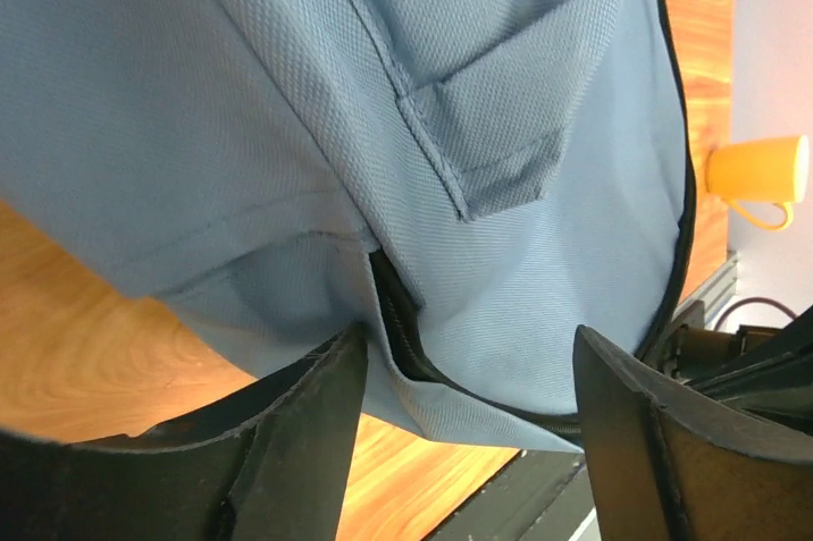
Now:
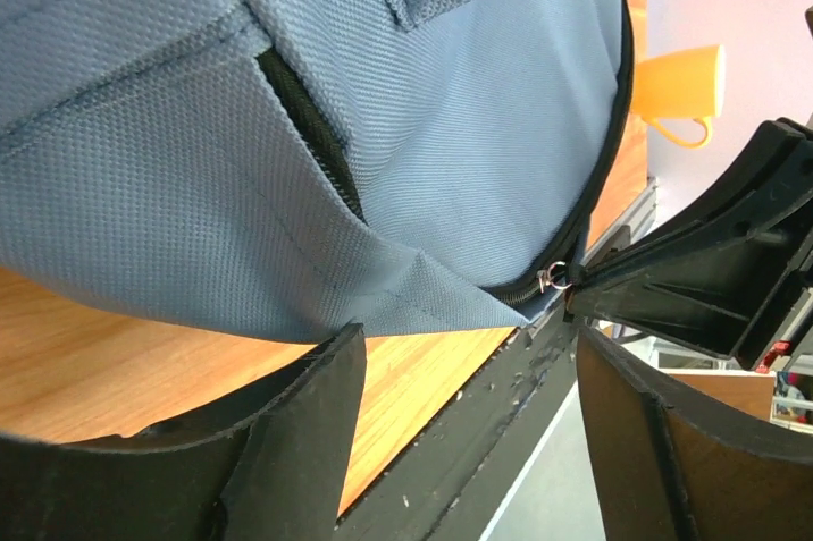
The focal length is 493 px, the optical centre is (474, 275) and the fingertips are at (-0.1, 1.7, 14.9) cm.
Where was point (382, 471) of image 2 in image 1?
[453, 510]
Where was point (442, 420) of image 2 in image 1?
[507, 472]
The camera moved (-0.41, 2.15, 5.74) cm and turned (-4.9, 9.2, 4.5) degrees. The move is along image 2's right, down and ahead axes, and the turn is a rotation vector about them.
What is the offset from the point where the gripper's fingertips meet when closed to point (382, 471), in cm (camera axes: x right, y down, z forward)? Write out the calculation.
Match in image 1: (453, 510)
Lens distortion: small
With the camera's turn undone = (453, 510) rotated by (4.9, -9.2, -4.5) degrees = (391, 467)
Disparity in x = 391 - 382 = 9 px, too small to triangulate
Estimated depth ≈ 26.2 cm
Right of the camera = (x - centre x) * depth / focal length = (382 - 474) * 26.2 / 493 = -4.9 cm
Down from the camera = (y - centre y) * depth / focal length = (471 - 275) * 26.2 / 493 = 10.4 cm
From the fingertips = (right, down, depth) - fingertips = (-4.9, 10.4, 26.2) - (-0.1, 1.7, 14.9) = (-4.8, 8.7, 11.3) cm
Would the fingertips close on that exact spot? no
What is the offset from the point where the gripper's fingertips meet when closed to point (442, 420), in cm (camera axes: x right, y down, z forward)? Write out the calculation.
Match in image 1: (507, 472)
Lens distortion: small
With the camera's turn undone = (507, 472) rotated by (4.9, -9.2, -4.5) degrees = (441, 425)
Disparity in y = 425 - 420 = 5 px, too small to triangulate
Estimated depth ≈ 30.5 cm
Right of the camera = (x - centre x) * depth / focal length = (442 - 474) * 30.5 / 493 = -2.0 cm
Down from the camera = (y - centre y) * depth / focal length = (420 - 275) * 30.5 / 493 = 9.0 cm
From the fingertips = (right, down, depth) - fingertips = (-2.0, 9.0, 30.5) - (-0.1, 1.7, 14.9) = (-1.9, 7.3, 15.6) cm
Would the fingertips close on that exact spot? no
